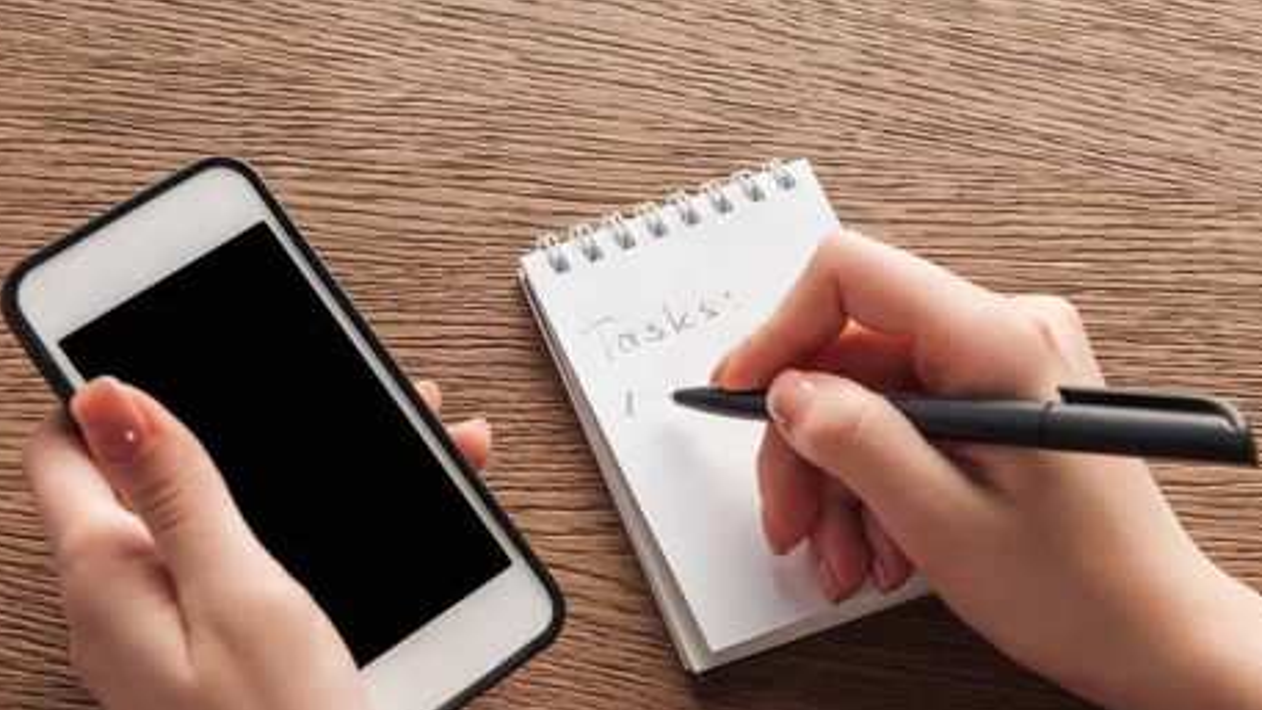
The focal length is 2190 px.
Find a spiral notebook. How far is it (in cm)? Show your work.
Location: (664, 448)
Opposite edges: (658, 205), (730, 658)
Size in the image = sqrt((730 - 658)**2 + (658 - 205)**2) = 459 px
Real size ~ 11.9 cm
Depth = focal length * real size / size in the image = 2190 * 11.9 / 459 = 56.8 cm
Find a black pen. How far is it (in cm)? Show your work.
Location: (1056, 421)
Opposite edges: (675, 399), (1255, 437)
Size in the image = sqrt((1255 - 675)**2 + (437 - 399)**2) = 581 px
Real size ~ 12.7 cm
Depth = focal length * real size / size in the image = 2190 * 12.7 / 581 = 47.9 cm
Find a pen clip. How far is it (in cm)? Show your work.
Location: (1158, 404)
Opposite edges: (1061, 390), (1244, 415)
Size in the image = sqrt((1244 - 1061)**2 + (415 - 390)**2) = 185 px
Real size ~ 4.0 cm
Depth = focal length * real size / size in the image = 2190 * 4.0 / 185 = 47.4 cm
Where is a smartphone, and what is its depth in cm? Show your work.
Location: (296, 429)
Opposite edges: (109, 214), (512, 667)
Size in the image = sqrt((512 - 109)**2 + (667 - 214)**2) = 606 px
Real size ~ 14.4 cm
Depth = focal length * real size / size in the image = 2190 * 14.4 / 606 = 52.0 cm
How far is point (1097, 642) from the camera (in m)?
0.533
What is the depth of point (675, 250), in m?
0.581
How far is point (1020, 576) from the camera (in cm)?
52.6
